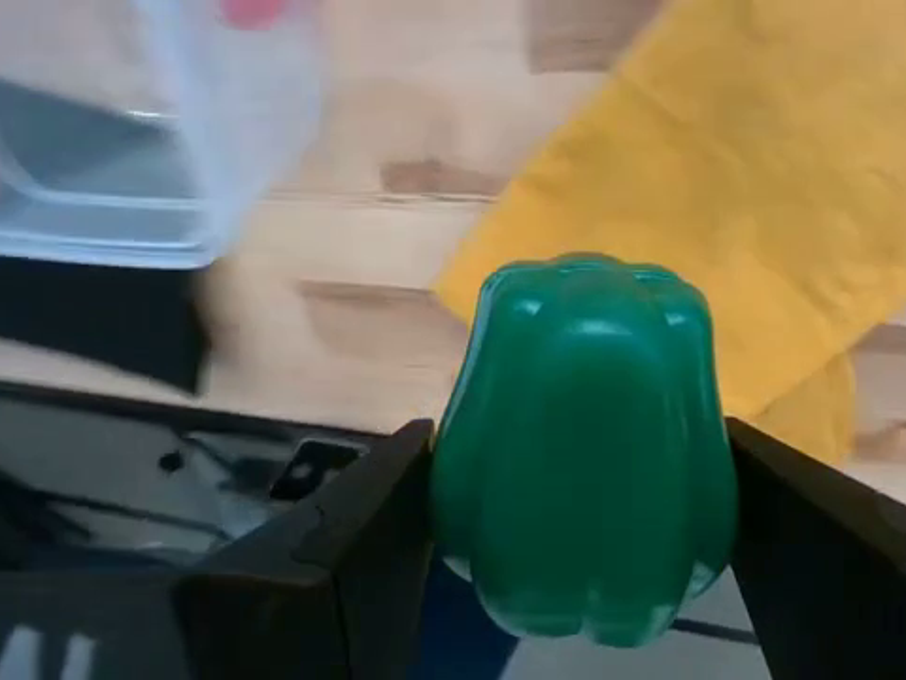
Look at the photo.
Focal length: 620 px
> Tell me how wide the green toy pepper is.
0.042 meters
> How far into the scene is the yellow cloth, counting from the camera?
0.186 meters
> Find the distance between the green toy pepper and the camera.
0.077 meters
